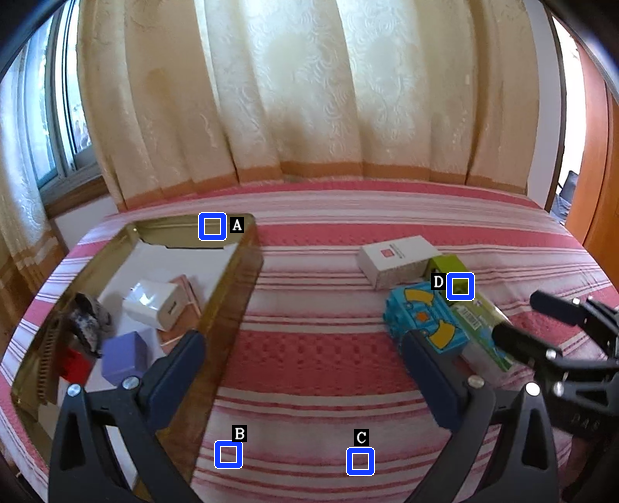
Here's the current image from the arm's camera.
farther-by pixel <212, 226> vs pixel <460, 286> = 7.9cm
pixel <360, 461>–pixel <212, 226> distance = 25.6cm
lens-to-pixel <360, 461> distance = 10.1cm
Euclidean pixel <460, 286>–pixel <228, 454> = 21.6cm
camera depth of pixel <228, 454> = 10.7cm
